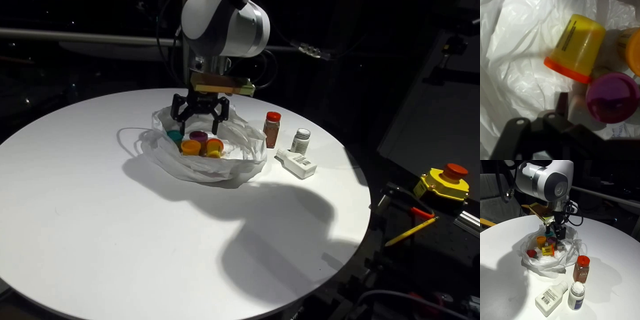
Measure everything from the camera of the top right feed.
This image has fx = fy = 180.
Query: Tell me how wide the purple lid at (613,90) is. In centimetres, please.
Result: Roughly 5.2 cm
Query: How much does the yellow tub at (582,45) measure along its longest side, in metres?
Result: Roughly 0.058 m
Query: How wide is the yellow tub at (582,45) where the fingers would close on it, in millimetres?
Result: Roughly 40 mm
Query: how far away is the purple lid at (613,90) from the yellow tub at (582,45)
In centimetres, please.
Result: Roughly 5.1 cm
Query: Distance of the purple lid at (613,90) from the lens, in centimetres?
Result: Roughly 16.5 cm
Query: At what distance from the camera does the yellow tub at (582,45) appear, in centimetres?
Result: Roughly 16.2 cm
